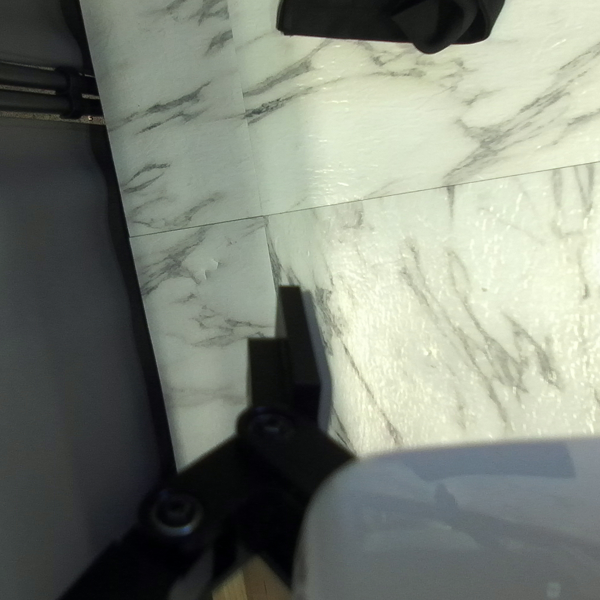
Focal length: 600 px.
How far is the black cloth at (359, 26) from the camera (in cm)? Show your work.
Physical size: about 18.3 cm
Edge pixels: (277, 26), (492, 26)
Apparent size = 492 - 277 = 215 px
Depth = focal length * physical size / apparent size = 600 * 18.3 / 215 = 51.1 cm
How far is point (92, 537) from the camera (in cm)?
59.9
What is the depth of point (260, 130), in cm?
58.4
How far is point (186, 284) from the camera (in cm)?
65.2
